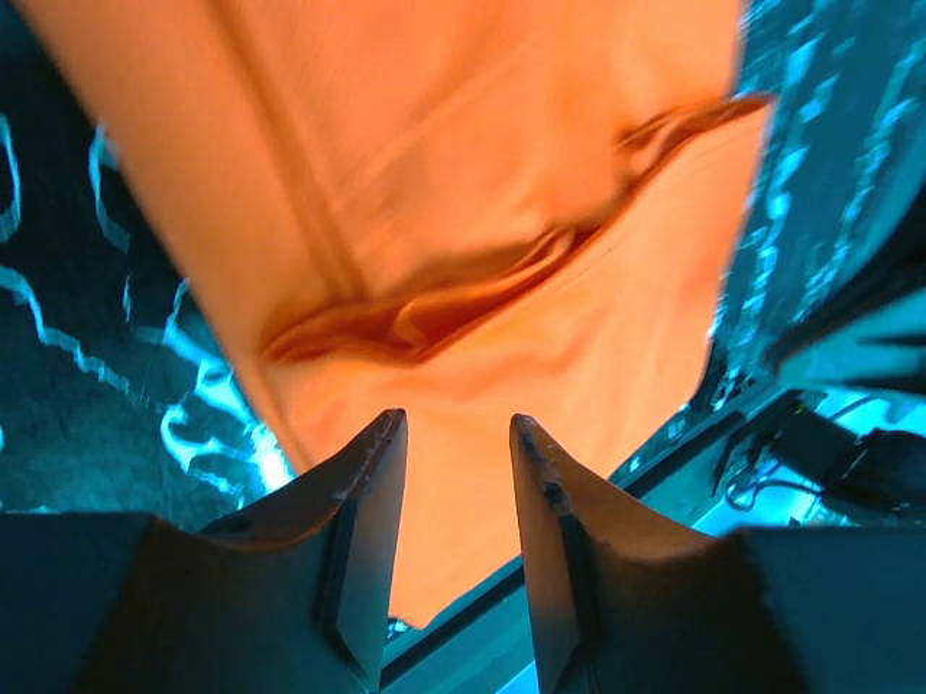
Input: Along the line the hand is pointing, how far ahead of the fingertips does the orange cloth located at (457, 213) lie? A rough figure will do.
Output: 3 in.
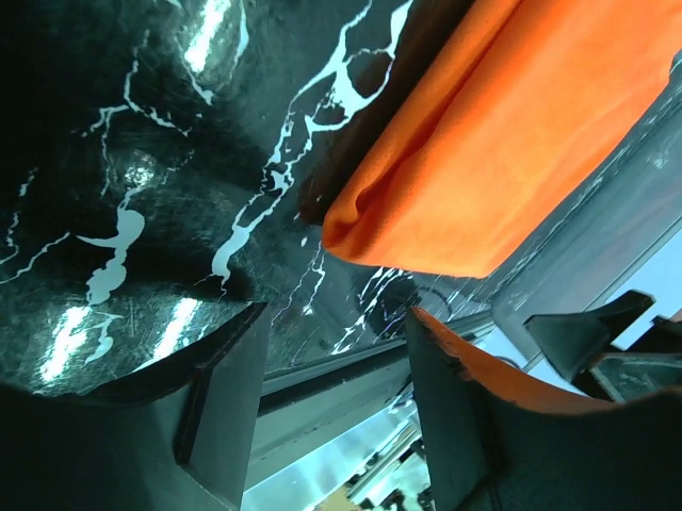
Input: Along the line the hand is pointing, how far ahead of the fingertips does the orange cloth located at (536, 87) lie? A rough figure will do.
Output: 2 in.
